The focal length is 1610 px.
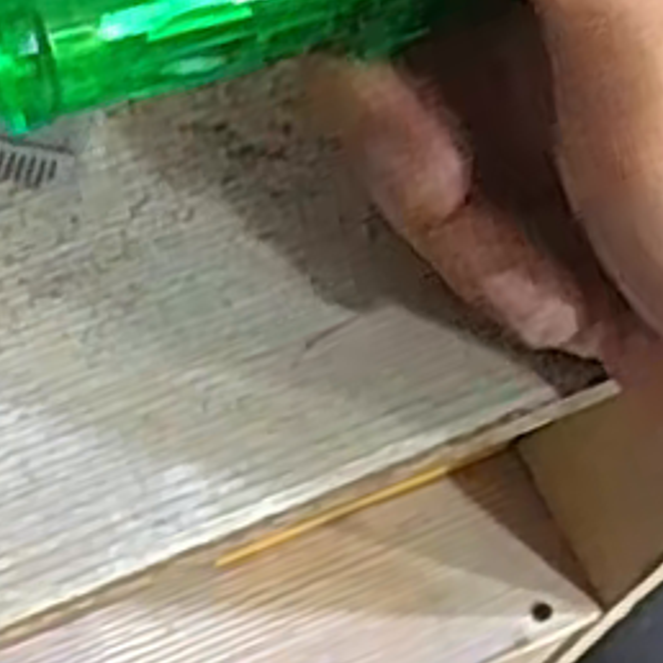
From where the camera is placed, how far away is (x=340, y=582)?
546 mm

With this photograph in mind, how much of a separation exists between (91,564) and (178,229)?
6.3 centimetres

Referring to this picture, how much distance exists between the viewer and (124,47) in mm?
223

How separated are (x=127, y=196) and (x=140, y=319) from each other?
0.025 meters

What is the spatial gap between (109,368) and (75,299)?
0.048 ft

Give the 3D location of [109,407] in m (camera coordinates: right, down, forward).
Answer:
(-0.038, 0.013, 0.272)

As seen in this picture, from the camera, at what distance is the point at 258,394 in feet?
0.904

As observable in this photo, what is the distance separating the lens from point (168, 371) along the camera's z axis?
0.905 ft

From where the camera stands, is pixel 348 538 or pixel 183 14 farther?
pixel 348 538

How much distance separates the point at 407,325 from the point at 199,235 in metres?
0.040

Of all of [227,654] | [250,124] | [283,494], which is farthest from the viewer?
[227,654]

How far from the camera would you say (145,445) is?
0.886ft

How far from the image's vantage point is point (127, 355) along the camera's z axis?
0.276 metres

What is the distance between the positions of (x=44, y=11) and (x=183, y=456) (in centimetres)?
8.4

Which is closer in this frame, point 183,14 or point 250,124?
point 183,14

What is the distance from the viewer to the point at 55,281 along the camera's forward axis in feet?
0.921

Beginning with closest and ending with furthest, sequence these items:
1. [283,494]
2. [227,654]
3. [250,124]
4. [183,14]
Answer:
[183,14], [283,494], [250,124], [227,654]

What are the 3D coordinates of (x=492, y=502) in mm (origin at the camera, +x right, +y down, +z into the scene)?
(56, 60, 571)

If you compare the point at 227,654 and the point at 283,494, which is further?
the point at 227,654

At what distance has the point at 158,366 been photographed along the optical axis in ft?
0.906

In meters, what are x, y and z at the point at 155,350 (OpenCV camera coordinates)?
(-0.030, 0.003, 0.277)

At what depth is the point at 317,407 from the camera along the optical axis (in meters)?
0.276

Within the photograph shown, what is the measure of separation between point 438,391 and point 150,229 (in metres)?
0.059
